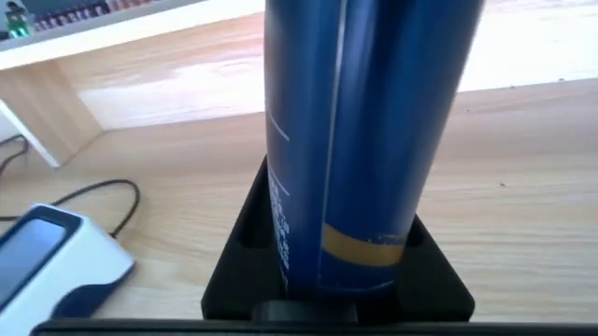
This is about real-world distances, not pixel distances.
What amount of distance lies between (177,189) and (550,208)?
0.385 meters

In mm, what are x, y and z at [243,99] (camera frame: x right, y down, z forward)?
(-83, -103, 452)

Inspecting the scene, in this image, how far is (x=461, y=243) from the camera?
23.7 centimetres

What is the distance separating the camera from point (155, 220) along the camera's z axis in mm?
347

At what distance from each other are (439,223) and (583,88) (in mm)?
273

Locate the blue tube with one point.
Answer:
(361, 139)

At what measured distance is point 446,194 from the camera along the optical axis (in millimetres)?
277

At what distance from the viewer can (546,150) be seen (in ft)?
0.964

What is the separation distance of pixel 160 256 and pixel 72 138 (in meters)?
0.361

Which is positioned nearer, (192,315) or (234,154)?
(192,315)

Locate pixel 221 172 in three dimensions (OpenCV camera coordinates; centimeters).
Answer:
(-9.9, 0.5, 39.1)

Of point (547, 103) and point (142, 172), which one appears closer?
point (547, 103)

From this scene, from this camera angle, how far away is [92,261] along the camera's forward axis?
0.250 meters

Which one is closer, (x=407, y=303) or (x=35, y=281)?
(x=407, y=303)

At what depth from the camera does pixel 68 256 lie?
234mm

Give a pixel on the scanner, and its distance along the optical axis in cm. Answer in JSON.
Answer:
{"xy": [47, 262], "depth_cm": 22.5}

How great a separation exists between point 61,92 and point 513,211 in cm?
63.7

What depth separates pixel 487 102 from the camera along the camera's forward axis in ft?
1.227

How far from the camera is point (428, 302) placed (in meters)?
0.066
